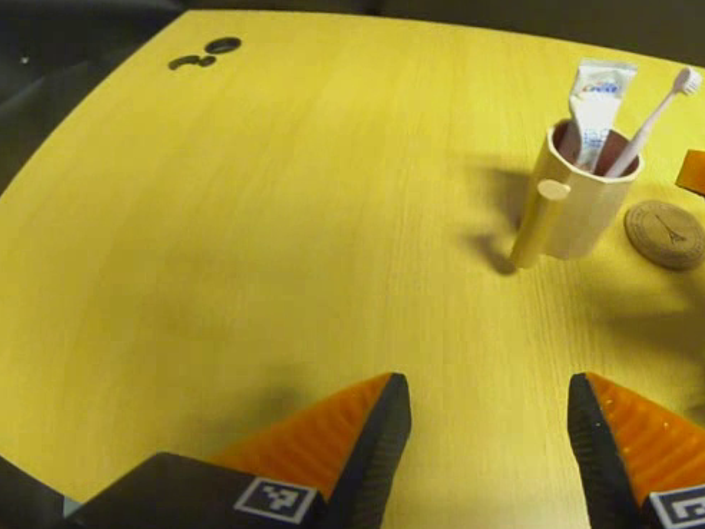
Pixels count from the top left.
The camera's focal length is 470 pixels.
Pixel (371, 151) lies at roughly 42.8 centimetres from the camera.
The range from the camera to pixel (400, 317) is 32.5 centimetres.
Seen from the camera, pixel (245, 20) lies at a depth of 59.6 centimetres.
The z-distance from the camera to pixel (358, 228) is 37.3 centimetres.
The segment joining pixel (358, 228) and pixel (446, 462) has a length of 21.2 centimetres.
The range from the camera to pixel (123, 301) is 33.4 centimetres.
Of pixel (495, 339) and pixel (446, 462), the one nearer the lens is pixel (446, 462).
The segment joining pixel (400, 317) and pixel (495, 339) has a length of 6.9 centimetres.
